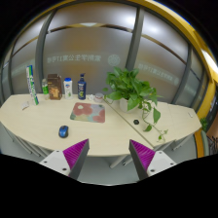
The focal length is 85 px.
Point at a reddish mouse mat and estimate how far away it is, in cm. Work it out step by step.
Pixel: (88, 113)
Endpoints: (72, 111), (105, 114)
Size in pixels = √((105 − 72)² + (114 − 111)²) = 33 px
Real size ≈ 25.4 cm
Distance = focal length × real size / size in pixels = 85 × 25.4 / 33 = 65.4 cm
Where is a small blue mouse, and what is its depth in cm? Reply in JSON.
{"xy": [63, 131], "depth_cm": 43.6}
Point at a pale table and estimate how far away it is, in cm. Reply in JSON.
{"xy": [39, 127], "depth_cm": 43.3}
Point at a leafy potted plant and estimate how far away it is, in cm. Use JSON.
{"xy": [131, 90], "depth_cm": 59.8}
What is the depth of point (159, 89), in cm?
100.8
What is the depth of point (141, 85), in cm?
55.7
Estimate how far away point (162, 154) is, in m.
0.085
